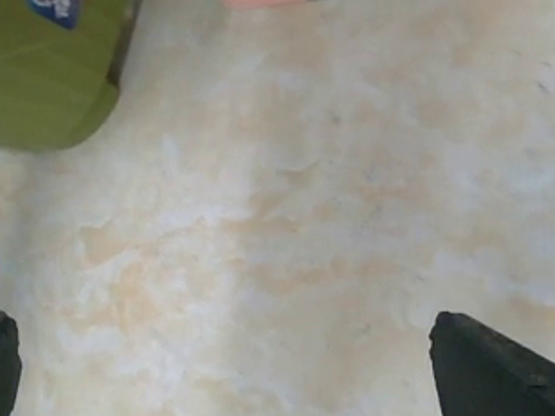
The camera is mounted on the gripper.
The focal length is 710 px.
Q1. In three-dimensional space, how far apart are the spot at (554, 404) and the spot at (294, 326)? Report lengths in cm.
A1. Looks like 28.6 centimetres.

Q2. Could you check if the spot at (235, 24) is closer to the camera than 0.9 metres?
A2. yes

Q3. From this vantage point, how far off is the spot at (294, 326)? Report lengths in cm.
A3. About 37.8 centimetres from the camera.

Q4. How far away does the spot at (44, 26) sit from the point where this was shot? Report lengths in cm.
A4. I'd say 38.7 centimetres.

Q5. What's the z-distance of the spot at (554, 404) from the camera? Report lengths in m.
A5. The spot at (554, 404) sits about 0.096 metres away.

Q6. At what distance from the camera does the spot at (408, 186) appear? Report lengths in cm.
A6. It's about 36.1 centimetres away.

